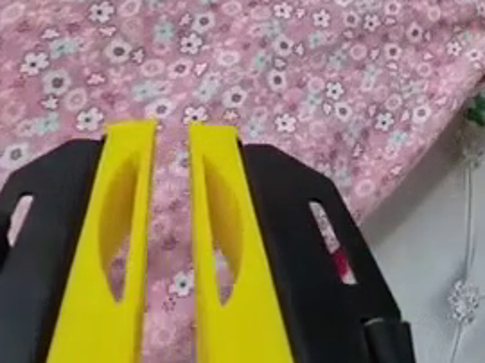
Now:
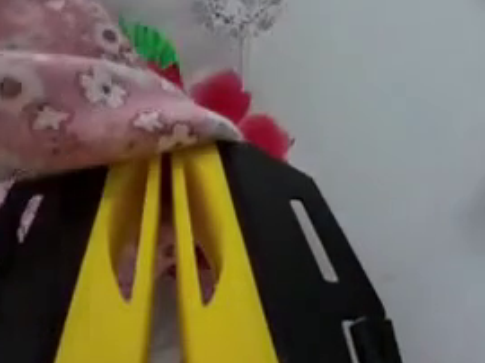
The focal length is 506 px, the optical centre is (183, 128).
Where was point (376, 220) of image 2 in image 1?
[398, 284]
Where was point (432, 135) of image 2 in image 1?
[428, 246]
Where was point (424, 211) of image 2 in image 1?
[419, 285]
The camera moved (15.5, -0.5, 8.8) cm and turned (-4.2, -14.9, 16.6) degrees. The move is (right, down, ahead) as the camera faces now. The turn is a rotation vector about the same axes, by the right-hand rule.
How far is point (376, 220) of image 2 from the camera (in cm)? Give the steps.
Match in image 1: (398, 284)
Lens distortion: too large to triangulate
Depth ≈ 15.5 cm
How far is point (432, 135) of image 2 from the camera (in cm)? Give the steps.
Match in image 1: (428, 246)
Lens distortion: too large to triangulate
Depth ≈ 16.2 cm
